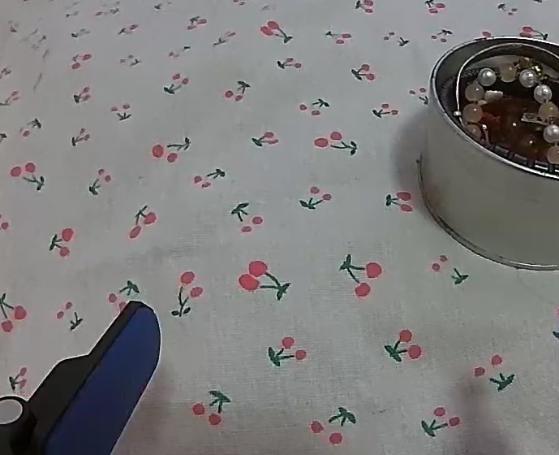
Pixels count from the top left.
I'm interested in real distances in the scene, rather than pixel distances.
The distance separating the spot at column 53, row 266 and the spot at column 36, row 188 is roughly 0.047 metres.
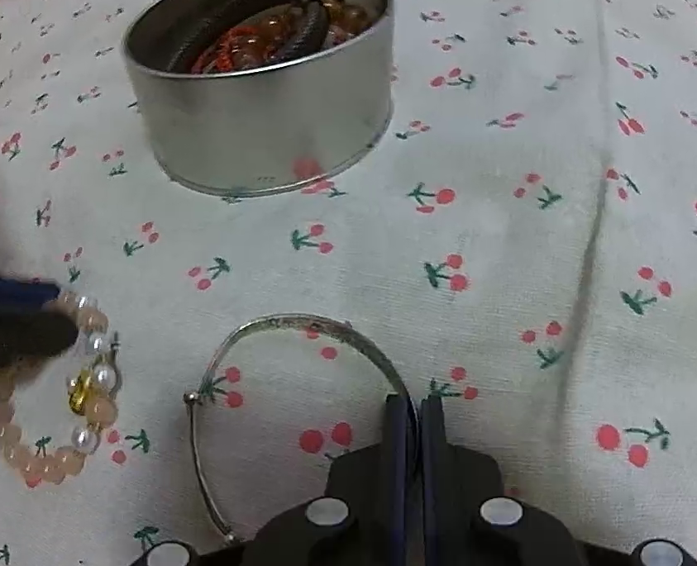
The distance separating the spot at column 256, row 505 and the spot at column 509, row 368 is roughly 0.067 metres.
